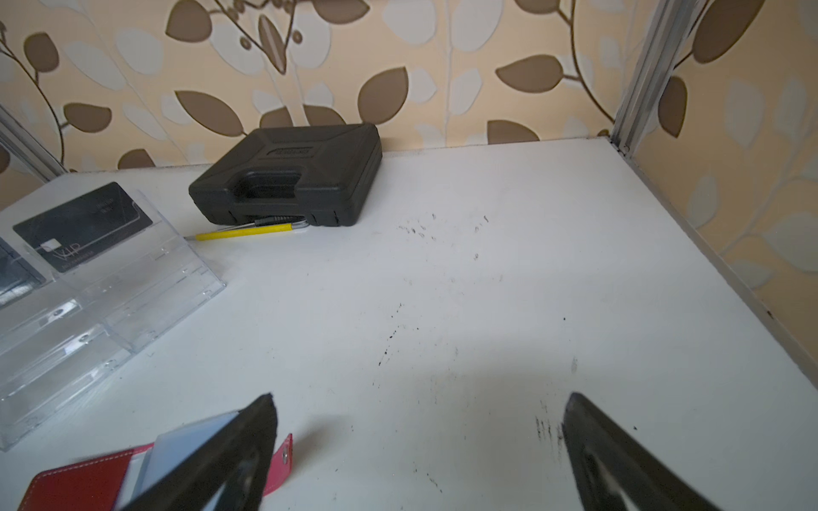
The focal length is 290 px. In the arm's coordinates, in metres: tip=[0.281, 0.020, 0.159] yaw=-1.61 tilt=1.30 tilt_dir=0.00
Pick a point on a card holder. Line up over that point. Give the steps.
Card holder: pixel (80, 486)
Going straight down, the gripper lands at: (440, 505)
Gap right in the picture ≈ -0.273 m
Gap up in the picture ≈ 0.009 m
Picture right, in the arm's axes = (cos(yaw), sin(yaw)) = (cos(-1.61), sin(-1.61)) = (-0.039, -0.999)
Picture up, in the arm's axes = (-sin(yaw), cos(yaw)) = (0.999, -0.039)
Move = gap right × picture right + gap up × picture up = -0.273 × (-0.039, -0.999) + 0.009 × (0.999, -0.039) = (0.020, 0.272) m
Goal = tip + move = (0.281, 0.020) + (0.020, 0.272) = (0.301, 0.292) m
Length of the move = √(0.020² + 0.272²) = 0.273 m
Already lined up (within 0.02 m)? 0.273 ≥ 0.02, so no
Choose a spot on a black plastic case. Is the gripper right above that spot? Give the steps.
Black plastic case: pixel (292, 173)
Going straight down, the gripper lands at: (440, 505)
Gap right in the picture ≈ -0.184 m
Gap up in the picture ≈ 0.322 m
Picture right, in the arm's axes = (cos(yaw), sin(yaw)) = (cos(-1.61), sin(-1.61)) = (-0.039, -0.999)
Picture up, in the arm's axes = (-sin(yaw), cos(yaw)) = (0.999, -0.039)
Move = gap right × picture right + gap up × picture up = -0.184 × (-0.039, -0.999) + 0.322 × (0.999, -0.039) = (0.329, 0.171) m
Goal = tip + move = (0.281, 0.020) + (0.329, 0.171) = (0.610, 0.191) m
Length of the move = √(0.329² + 0.171²) = 0.371 m
Lined up (within 0.02 m)? 0.371 ≥ 0.02, so no
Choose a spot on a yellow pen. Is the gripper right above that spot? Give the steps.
Yellow pen: pixel (243, 232)
Going straight down, the gripper lands at: (440, 505)
Gap right in the picture ≈ -0.267 m
Gap up in the picture ≈ 0.280 m
Picture right, in the arm's axes = (cos(yaw), sin(yaw)) = (cos(-1.61), sin(-1.61)) = (-0.039, -0.999)
Picture up, in the arm's axes = (-sin(yaw), cos(yaw)) = (0.999, -0.039)
Move = gap right × picture right + gap up × picture up = -0.267 × (-0.039, -0.999) + 0.280 × (0.999, -0.039) = (0.290, 0.256) m
Goal = tip + move = (0.281, 0.020) + (0.290, 0.256) = (0.571, 0.276) m
Length of the move = √(0.290² + 0.256²) = 0.387 m
Lined up (within 0.02 m)? 0.387 ≥ 0.02, so no
